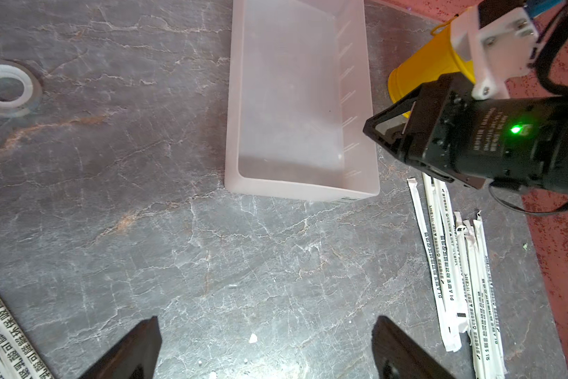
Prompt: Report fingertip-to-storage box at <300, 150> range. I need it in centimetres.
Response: I'd put it at 24.3 cm.

